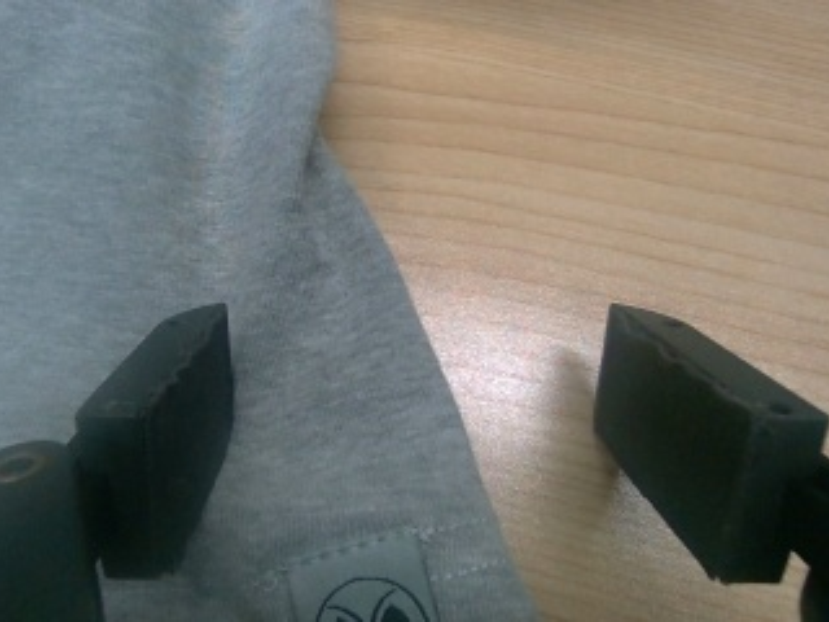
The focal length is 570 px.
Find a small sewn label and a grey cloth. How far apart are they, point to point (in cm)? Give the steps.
Small sewn label: at (358, 584), depth ≈ 8.3 cm
Grey cloth: at (84, 185), depth ≈ 12.6 cm
Gap across the image ≈ 9.3 cm
Depth gap = 12.6 - 8.3 = 4.3 cm
Straight-line distance = √(gap across the image² + depth gap²) = √(9.3² + 4.3²) = 10.2 cm
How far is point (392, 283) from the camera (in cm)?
11.8
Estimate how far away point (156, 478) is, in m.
0.067
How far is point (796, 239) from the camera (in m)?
0.122
